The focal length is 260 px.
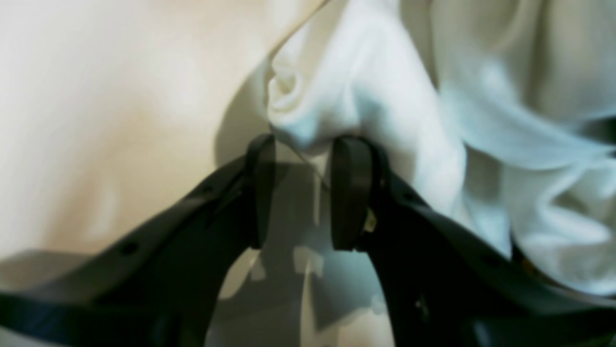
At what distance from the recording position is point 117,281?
5.0 cm

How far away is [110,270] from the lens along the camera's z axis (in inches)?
2.07
